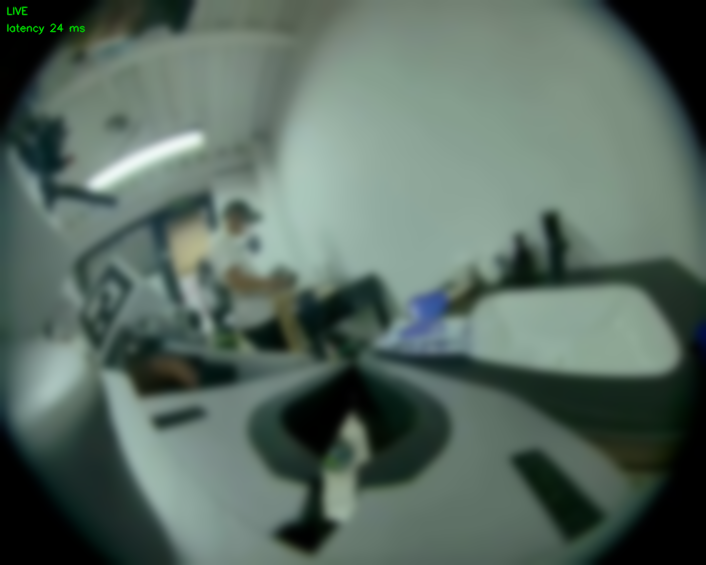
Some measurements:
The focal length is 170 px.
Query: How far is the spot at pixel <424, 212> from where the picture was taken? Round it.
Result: around 61 cm
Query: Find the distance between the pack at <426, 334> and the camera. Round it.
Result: around 31 cm
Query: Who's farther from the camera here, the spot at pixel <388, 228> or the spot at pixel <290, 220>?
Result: the spot at pixel <290, 220>
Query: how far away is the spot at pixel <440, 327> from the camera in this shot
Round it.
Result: around 31 cm
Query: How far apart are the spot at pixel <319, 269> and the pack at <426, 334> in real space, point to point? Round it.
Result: around 132 cm
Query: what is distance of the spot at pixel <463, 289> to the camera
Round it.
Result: around 47 cm
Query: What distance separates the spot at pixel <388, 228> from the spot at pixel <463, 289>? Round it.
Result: around 46 cm
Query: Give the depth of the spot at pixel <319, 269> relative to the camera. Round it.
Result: around 153 cm
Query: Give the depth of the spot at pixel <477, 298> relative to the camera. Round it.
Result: around 42 cm
